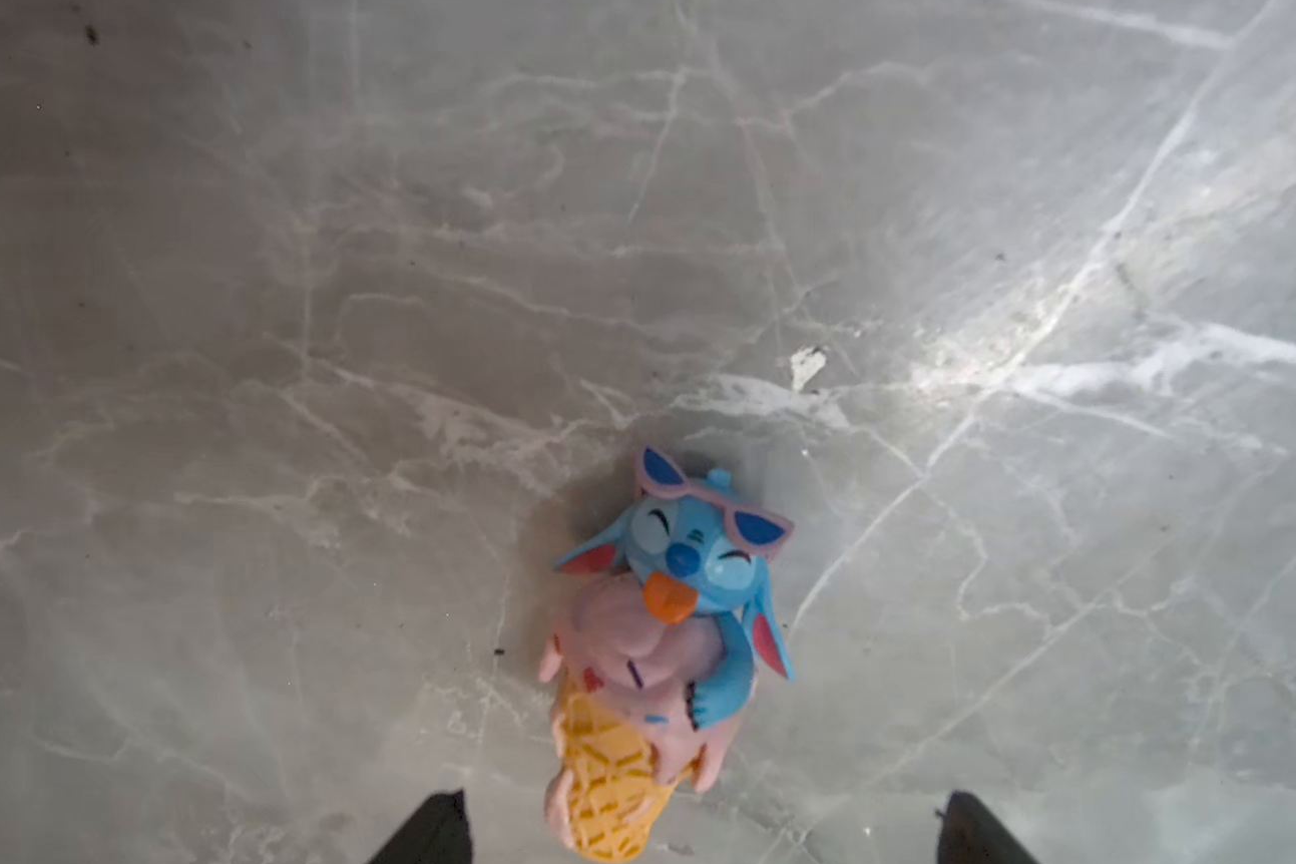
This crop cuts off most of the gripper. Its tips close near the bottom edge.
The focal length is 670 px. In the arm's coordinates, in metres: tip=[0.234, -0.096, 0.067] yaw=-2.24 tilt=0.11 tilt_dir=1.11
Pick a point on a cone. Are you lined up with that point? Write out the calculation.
Cone: pixel (661, 651)
Going straight down, the gripper lands at: (721, 700)
Error right in the image ≈ -0.011 m
Error up in the image ≈ 0.006 m
Image right, in the arm's axes = (cos(yaw), sin(yaw)) = (cos(-2.24), sin(-2.24)) = (-0.620, -0.784)
Image up, in the arm's axes = (-sin(yaw), cos(yaw)) = (0.784, -0.620)
Move = error right * image right + error up * image up = -0.011 * (-0.620, -0.784) + 0.006 * (0.784, -0.620) = (0.012, 0.005) m
Target = tip + move = (0.234, -0.096) + (0.012, 0.005) = (0.246, -0.091) m
Distance to move = sqrt(0.012^2 + 0.005^2) = 0.013 m
Lined up (within 0.02 m)? 0.013 < 0.02, so yes
